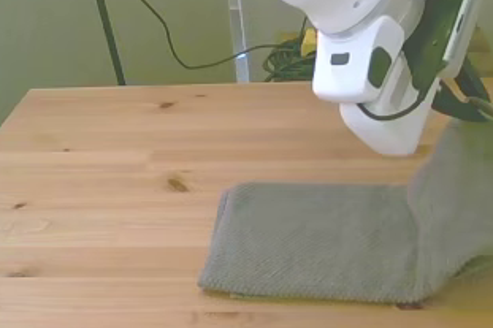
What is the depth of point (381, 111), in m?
0.53
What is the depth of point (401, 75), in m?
0.56
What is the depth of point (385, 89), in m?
0.53
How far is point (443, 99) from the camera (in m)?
0.60
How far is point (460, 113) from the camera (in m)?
0.64
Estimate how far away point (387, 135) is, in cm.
53.9
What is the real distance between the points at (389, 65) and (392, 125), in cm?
5.6
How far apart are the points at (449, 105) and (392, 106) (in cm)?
9.9
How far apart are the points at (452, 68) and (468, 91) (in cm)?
4.0
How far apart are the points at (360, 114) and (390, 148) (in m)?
0.05
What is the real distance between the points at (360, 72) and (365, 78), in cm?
0.7
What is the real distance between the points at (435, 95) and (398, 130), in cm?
6.8
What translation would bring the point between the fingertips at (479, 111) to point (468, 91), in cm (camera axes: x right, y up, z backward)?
-1.8, 2.0, 2.5
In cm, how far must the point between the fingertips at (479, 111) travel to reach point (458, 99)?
5.5
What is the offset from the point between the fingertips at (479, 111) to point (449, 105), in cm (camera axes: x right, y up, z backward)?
-4.1, 0.5, 3.9
